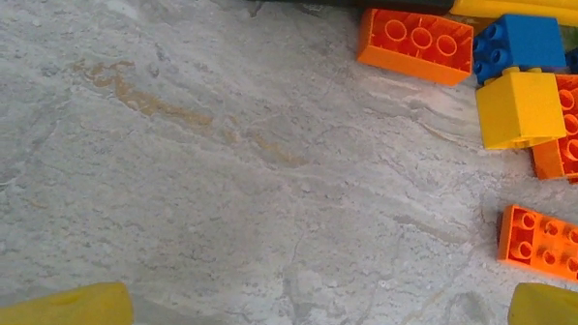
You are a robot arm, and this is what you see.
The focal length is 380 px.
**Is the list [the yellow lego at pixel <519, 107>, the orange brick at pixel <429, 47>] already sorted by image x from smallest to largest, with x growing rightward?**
no

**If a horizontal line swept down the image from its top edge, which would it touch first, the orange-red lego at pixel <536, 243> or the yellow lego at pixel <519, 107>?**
the yellow lego

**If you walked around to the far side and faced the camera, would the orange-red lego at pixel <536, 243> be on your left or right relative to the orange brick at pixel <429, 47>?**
left

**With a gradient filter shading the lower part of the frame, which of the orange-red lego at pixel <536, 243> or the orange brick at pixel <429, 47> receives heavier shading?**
the orange-red lego

